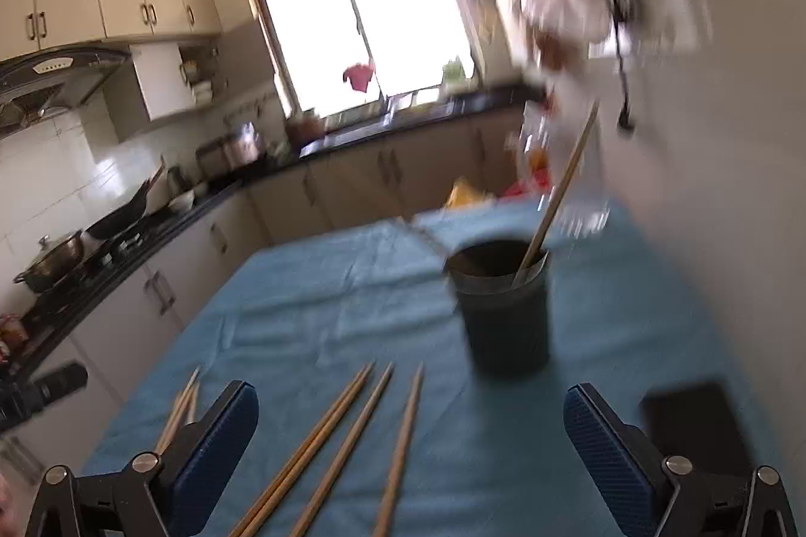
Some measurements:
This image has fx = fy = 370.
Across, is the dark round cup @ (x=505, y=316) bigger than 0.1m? No
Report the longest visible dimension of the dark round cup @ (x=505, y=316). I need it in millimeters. Roughly 114mm
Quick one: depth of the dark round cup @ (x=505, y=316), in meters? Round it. Roughly 0.26m
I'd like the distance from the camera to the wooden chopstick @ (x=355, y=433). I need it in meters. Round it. Roughly 0.28m
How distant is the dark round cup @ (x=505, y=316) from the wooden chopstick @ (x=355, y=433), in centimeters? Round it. Roughly 15cm
